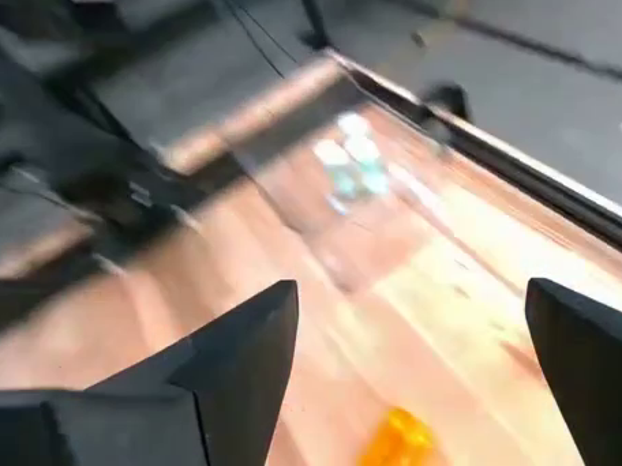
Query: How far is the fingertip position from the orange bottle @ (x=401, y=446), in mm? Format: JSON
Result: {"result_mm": 260}
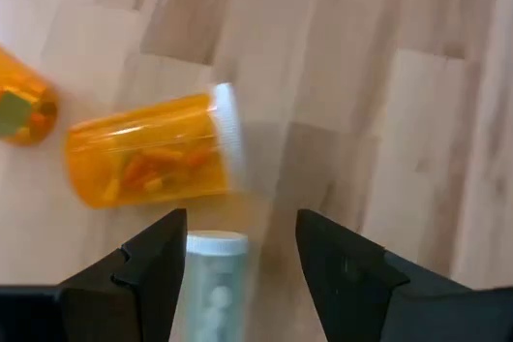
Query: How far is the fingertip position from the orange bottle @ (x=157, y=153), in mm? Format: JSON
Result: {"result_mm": 45}
